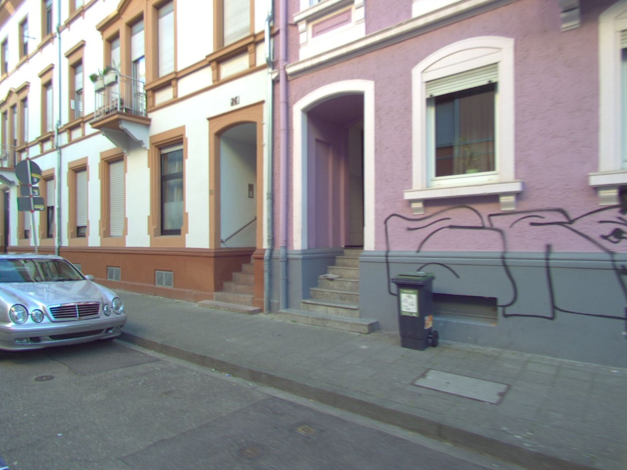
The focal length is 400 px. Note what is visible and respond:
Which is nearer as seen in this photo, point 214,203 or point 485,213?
point 485,213

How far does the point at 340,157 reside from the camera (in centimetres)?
815

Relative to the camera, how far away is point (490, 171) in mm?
5449

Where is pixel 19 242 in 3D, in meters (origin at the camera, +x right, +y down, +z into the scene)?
(-12.55, 0.31, 16.29)

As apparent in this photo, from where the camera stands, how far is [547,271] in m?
4.84

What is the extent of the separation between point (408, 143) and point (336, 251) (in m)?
2.66

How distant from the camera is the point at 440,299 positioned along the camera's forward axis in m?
5.49

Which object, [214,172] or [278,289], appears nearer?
[278,289]

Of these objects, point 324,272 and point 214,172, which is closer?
point 324,272

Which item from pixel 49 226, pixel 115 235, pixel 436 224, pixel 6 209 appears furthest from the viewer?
pixel 6 209

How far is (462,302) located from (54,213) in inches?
559

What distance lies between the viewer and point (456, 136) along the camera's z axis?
244 inches

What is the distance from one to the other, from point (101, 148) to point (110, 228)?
92.5 inches

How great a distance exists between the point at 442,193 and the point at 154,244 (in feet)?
24.0

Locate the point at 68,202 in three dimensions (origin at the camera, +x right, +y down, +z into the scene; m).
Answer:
(-8.39, -1.08, 13.18)

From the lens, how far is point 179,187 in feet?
33.5

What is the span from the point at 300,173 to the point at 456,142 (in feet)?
8.43

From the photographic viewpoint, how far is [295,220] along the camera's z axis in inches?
281

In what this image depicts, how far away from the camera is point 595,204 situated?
462 cm

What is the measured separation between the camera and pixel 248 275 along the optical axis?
885 cm

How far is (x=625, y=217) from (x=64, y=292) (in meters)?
7.01

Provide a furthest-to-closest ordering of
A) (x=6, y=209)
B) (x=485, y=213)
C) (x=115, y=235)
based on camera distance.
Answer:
(x=6, y=209), (x=115, y=235), (x=485, y=213)

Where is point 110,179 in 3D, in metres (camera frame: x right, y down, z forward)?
(-6.22, -1.65, 11.87)
